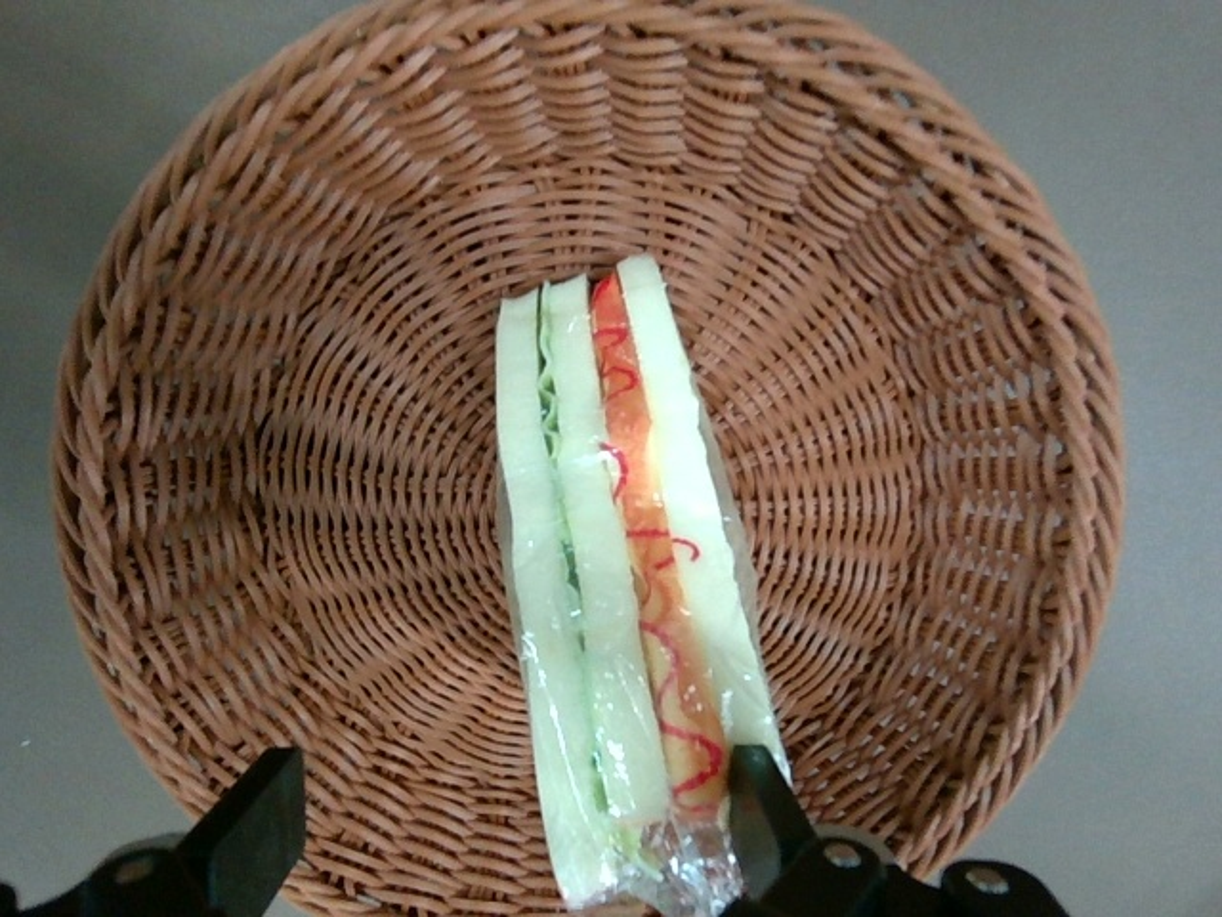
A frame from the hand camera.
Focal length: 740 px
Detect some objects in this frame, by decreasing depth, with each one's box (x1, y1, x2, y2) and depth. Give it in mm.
1. brown wicker basket: [55, 0, 1123, 913], 238 mm
2. wrapped sandwich: [496, 256, 787, 915], 158 mm

